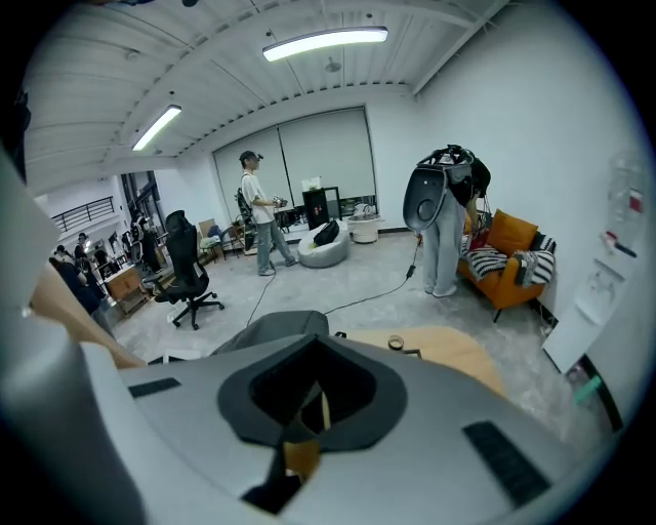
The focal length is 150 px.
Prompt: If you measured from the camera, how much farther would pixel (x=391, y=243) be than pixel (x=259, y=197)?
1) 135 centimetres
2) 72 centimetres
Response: 2)

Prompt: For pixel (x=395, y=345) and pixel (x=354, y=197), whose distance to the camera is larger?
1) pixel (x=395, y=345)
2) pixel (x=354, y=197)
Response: 2)

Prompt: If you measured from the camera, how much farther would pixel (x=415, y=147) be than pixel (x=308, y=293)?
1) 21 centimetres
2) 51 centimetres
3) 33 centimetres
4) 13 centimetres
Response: 2)

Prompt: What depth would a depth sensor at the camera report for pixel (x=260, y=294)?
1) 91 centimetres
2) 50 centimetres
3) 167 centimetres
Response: 3)

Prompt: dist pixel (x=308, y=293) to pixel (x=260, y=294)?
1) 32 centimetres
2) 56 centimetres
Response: 2)

